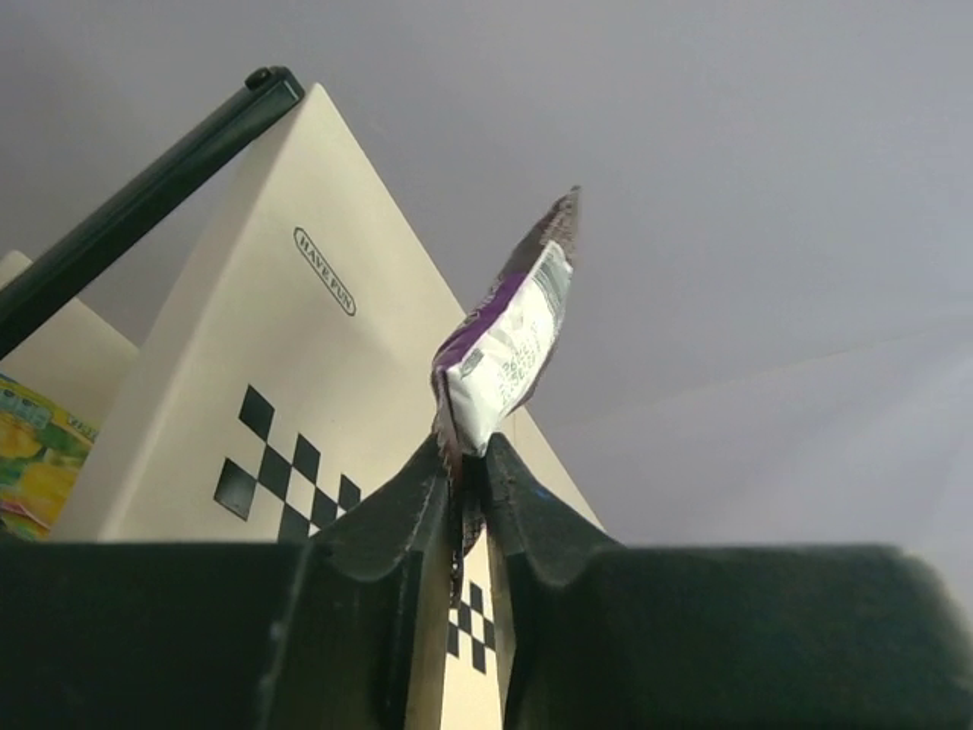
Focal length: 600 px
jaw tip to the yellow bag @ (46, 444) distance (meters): 0.251
